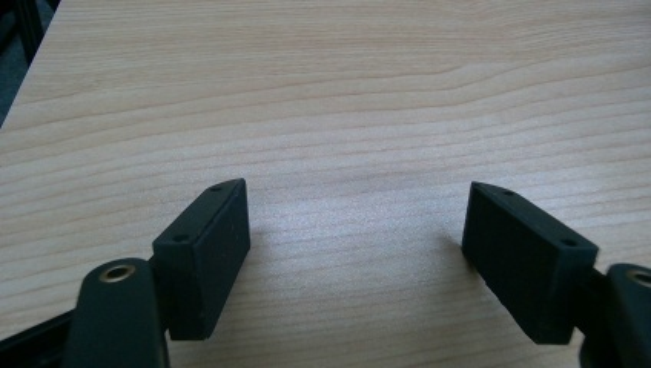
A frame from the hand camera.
Depth to pixel (464, 111), please. Measure in mm. A rough figure will do. 140 mm from the camera.
the depth at pixel (321, 105) in mm? A rough figure will do. I'd say 139 mm.
Compute the depth of pixel (392, 206) in camera coordinates. Measure in mm. A rough figure will do. It's about 119 mm away.
